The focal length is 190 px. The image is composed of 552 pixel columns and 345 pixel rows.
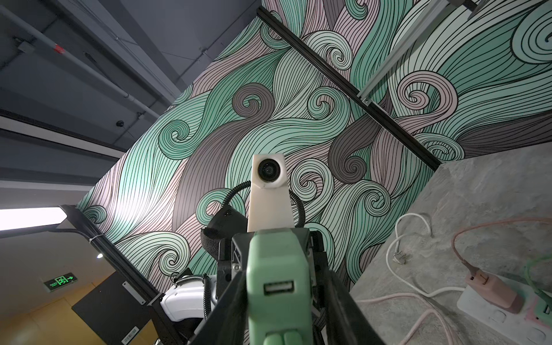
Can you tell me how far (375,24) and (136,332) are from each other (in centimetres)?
125.4

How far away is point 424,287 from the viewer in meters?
0.45

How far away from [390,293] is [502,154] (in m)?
0.46

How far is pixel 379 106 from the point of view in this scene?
2.537 feet

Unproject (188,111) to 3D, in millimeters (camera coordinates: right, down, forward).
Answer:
(-380, -219, 774)

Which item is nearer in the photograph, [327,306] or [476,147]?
[327,306]

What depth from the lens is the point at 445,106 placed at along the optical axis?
58.5cm

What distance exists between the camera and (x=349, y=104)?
2.641 ft

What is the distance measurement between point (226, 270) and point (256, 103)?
0.71m

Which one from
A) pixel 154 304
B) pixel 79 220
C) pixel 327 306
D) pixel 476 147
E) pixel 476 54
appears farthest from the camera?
pixel 79 220

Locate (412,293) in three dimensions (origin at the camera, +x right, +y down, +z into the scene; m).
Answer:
(0.296, 0.269, 0.448)

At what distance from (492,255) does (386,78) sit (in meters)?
0.53

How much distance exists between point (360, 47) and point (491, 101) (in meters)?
0.38

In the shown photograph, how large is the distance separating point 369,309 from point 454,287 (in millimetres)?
236

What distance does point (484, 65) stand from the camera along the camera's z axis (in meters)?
0.45

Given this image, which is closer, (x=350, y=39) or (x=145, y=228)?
(x=350, y=39)

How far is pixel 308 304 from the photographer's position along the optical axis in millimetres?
76

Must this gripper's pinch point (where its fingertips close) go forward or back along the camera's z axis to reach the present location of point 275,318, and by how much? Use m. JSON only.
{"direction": "back", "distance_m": 0.019}

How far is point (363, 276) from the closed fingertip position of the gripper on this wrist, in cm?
68.5

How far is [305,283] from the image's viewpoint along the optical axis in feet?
0.25

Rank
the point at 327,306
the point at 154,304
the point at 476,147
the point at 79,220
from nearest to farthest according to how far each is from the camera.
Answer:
the point at 327,306 < the point at 154,304 < the point at 476,147 < the point at 79,220

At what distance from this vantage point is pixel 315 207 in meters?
0.75

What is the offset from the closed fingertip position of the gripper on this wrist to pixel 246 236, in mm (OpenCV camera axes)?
(-30, 1, 66)

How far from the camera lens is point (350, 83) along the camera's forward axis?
789 millimetres

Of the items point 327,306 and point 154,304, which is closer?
point 327,306

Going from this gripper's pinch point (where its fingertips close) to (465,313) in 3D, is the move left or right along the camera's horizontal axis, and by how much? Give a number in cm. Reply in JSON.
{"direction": "right", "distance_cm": 32.6}

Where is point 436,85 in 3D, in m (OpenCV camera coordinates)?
(0.438, -0.227, 0.559)
